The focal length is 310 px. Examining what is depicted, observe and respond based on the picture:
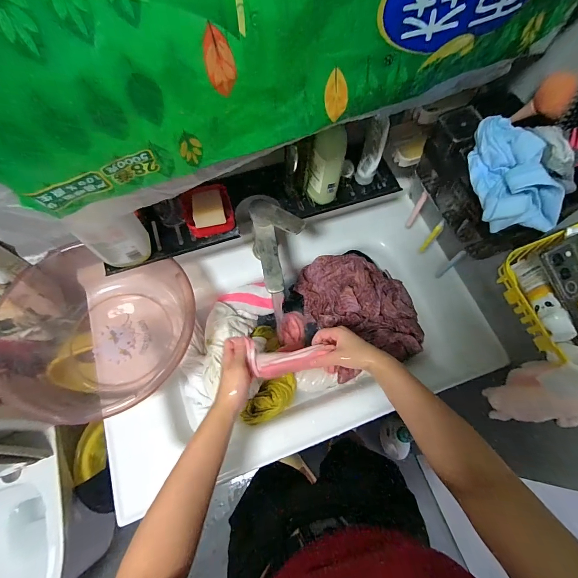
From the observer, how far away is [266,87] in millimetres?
295

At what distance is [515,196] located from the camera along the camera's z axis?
1.213ft

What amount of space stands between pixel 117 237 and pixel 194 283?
24.6cm

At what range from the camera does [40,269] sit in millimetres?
587

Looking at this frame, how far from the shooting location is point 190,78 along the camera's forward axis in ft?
0.833

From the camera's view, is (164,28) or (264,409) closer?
(164,28)

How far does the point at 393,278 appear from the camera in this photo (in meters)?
0.752

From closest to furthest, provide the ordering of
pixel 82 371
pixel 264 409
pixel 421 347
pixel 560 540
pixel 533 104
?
pixel 560 540 → pixel 533 104 → pixel 264 409 → pixel 421 347 → pixel 82 371

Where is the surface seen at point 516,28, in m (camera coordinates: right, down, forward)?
(0.239, -0.271, 0.332)

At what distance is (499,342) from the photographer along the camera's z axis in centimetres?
65.8

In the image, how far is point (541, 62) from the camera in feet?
1.441

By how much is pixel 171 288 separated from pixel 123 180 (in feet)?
1.256

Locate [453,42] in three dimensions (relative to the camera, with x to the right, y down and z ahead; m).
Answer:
(0.164, -0.244, 0.314)

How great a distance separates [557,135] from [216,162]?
16.50 inches

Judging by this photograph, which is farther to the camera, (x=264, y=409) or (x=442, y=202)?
(x=264, y=409)

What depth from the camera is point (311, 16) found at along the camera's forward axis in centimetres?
26.6

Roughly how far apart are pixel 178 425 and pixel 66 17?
0.613 meters

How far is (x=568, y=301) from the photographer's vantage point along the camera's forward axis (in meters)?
0.403

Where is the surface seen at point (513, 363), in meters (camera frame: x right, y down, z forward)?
(0.461, 0.155, 0.628)

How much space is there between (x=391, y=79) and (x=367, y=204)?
1.552ft

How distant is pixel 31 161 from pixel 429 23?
0.368 metres

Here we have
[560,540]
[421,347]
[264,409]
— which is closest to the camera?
[560,540]

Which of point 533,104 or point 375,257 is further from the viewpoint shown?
point 375,257
